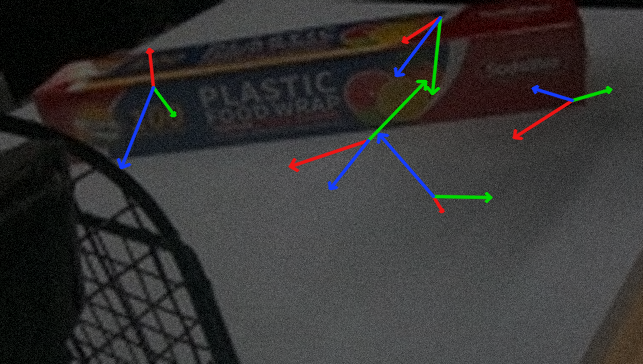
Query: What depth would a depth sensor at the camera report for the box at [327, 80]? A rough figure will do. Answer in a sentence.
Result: From the lens, the box at [327, 80] is about 44 centimetres away.
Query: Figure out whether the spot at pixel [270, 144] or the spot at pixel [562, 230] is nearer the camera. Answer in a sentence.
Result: When the spot at pixel [562, 230] and the spot at pixel [270, 144] are compared by distance to the camera, the closer is the spot at pixel [562, 230].
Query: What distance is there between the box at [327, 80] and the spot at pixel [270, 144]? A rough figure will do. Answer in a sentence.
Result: Measured point to point, the box at [327, 80] and the spot at pixel [270, 144] are 6 centimetres apart.
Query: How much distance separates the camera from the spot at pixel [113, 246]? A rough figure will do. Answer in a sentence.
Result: The spot at pixel [113, 246] sits 40 centimetres from the camera.
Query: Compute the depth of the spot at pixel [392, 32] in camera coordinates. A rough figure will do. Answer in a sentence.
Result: The distance between the camera and the spot at pixel [392, 32] comes out to 44 centimetres.
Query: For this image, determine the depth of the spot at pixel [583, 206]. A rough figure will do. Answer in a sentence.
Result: The camera is separated from the spot at pixel [583, 206] by 34 centimetres.
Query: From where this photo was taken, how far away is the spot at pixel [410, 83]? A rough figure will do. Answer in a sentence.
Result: Measured from the camera, the spot at pixel [410, 83] is 43 centimetres away.
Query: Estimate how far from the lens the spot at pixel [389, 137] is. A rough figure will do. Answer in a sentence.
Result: The estimated depth of the spot at pixel [389, 137] from the camera is 44 centimetres.
